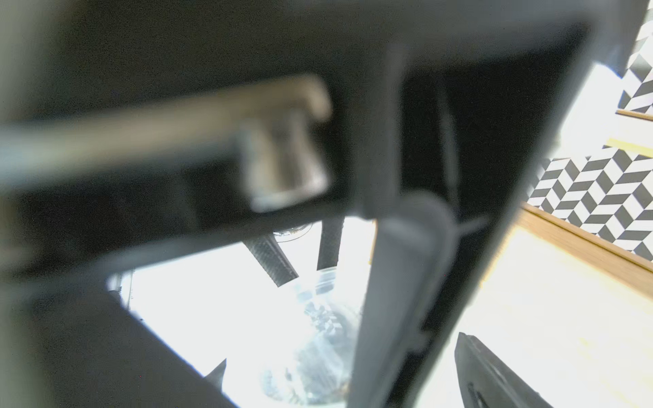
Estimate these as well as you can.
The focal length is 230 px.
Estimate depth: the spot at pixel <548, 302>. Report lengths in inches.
8

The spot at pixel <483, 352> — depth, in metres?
0.08

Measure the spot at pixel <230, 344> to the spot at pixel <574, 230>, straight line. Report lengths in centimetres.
47

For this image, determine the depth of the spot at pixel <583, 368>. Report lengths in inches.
7

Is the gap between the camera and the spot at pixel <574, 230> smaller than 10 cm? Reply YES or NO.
NO

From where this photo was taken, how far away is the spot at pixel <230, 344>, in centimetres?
26

